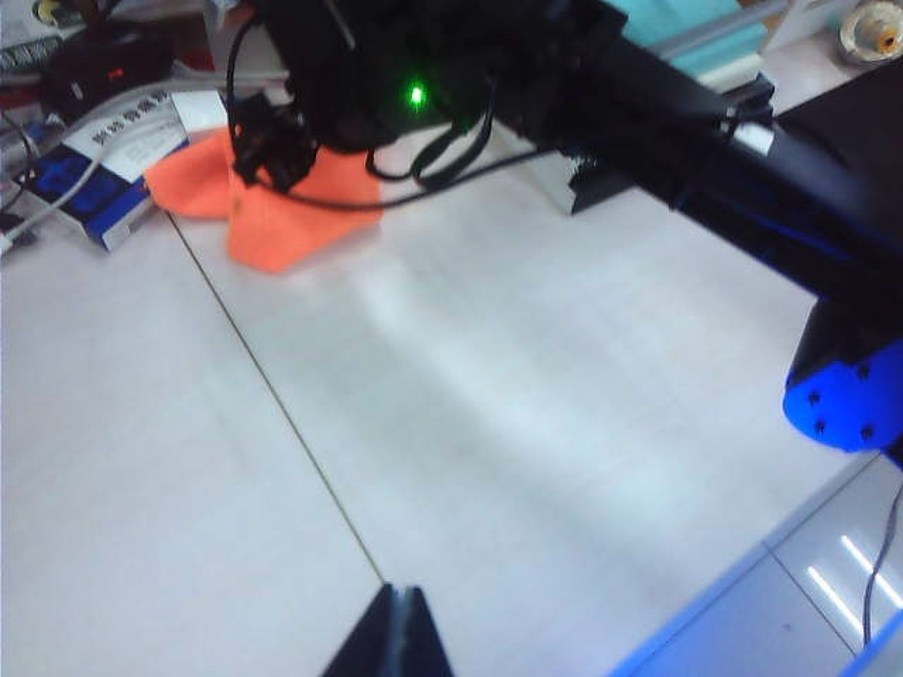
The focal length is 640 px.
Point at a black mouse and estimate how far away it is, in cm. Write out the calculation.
Position in the image: (110, 57)
Edges: (44, 90), (164, 35)
Size in the image = √((164 - 44)² + (90 - 35)²) = 132 px
Physical size ≈ 11.0 cm
Depth = focal length · physical size / size in the image = 640 · 11.0 / 132 = 53.3 cm
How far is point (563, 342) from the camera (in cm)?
55.3
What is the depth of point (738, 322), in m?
0.594
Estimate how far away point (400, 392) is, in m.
0.506
